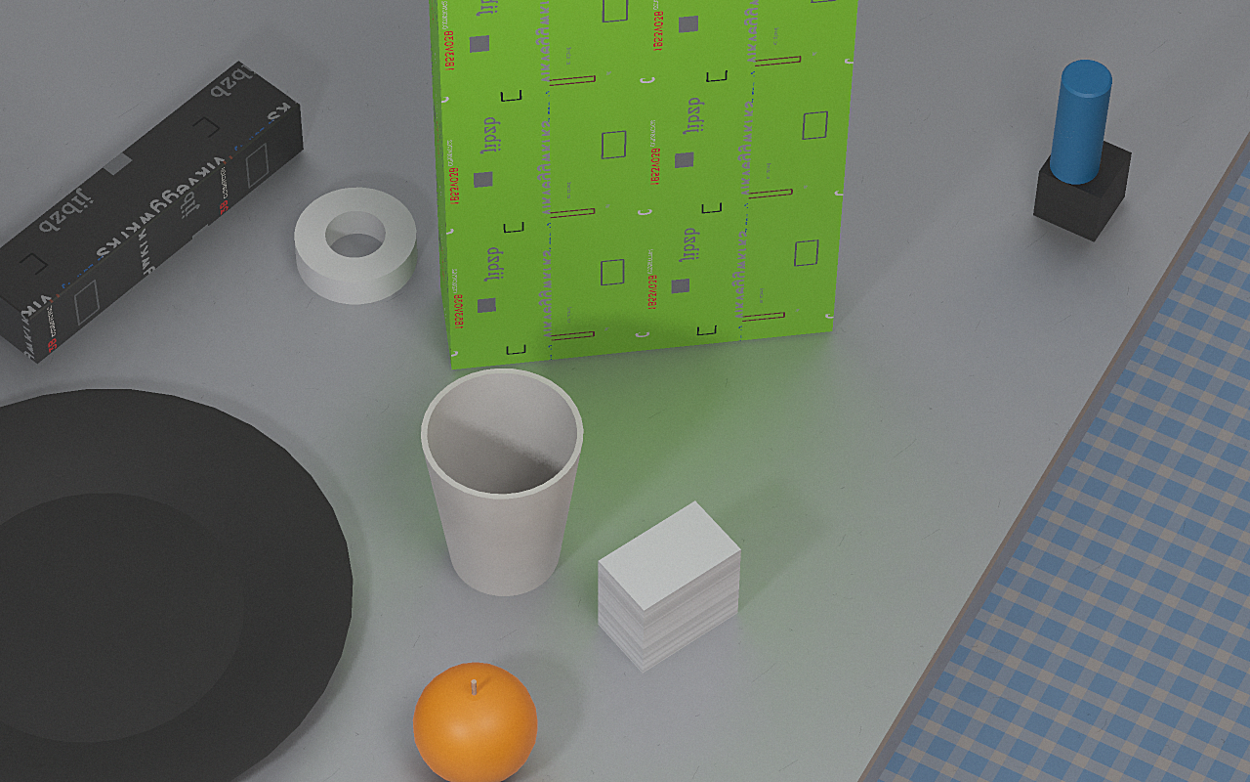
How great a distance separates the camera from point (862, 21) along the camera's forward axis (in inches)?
93.52

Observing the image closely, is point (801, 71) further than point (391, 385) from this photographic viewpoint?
No

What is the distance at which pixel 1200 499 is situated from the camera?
2.96 m

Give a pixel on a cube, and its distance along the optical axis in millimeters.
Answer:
(1085, 198), 2259 millimeters

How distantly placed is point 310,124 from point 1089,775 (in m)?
0.80

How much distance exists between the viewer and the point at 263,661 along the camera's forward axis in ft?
6.90

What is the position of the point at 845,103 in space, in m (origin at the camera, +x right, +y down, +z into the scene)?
(0.108, -0.142, 2.096)

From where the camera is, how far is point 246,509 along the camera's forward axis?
2.16 meters

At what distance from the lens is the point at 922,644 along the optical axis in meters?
2.12

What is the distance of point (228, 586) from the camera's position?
213.7cm

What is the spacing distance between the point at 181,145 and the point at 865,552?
0.43 meters

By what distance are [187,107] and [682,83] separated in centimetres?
33.9

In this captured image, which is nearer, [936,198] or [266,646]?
[266,646]

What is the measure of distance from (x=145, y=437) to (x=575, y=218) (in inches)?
9.85

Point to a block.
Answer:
(668, 586)

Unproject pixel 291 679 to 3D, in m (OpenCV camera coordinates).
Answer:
(-0.164, 0.142, 2.091)

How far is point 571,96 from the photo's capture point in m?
2.06

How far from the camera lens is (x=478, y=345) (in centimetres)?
221.1
